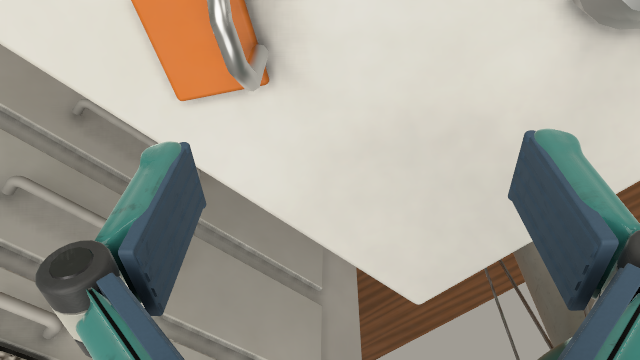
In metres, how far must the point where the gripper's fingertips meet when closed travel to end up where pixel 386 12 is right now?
0.19

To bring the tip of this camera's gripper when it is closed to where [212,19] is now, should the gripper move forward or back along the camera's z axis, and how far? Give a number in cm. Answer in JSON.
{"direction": "forward", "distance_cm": 8.6}

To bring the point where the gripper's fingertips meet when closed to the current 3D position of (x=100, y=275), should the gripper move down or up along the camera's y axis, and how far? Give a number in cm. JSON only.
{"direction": "down", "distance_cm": 2.4}

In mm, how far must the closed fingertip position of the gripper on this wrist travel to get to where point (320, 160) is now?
227

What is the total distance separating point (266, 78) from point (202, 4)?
0.06 m

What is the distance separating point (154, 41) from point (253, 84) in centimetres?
8.7

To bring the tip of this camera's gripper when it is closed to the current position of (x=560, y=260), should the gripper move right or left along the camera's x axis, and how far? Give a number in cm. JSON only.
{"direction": "right", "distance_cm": 4.8}

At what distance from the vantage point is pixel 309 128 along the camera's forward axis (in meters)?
0.34

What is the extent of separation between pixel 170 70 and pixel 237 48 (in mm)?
96

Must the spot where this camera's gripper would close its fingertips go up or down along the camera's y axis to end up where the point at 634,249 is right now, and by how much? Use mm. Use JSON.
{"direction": "down", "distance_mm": 18}

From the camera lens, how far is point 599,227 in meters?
0.09

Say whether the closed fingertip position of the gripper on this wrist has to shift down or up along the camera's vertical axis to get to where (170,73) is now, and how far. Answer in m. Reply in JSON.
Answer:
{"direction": "up", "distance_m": 0.070}

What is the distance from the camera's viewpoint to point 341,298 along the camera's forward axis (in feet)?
3.44

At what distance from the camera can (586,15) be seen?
0.28m

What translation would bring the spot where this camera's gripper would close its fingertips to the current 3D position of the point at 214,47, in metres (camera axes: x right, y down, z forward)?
(-0.081, -0.084, 0.159)

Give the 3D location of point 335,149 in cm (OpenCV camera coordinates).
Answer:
(1.2, -2.4, 35.5)

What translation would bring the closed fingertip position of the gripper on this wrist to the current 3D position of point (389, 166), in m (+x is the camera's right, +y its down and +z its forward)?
(0.047, -0.007, 0.229)

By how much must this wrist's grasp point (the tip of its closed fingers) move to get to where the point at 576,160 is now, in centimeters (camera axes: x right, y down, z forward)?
(5.5, -0.1, -2.4)

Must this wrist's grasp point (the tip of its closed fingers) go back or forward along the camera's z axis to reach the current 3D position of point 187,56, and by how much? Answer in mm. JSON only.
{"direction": "forward", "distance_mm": 163}

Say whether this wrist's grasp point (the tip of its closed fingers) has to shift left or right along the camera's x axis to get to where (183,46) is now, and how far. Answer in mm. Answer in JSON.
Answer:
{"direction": "left", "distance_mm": 101}
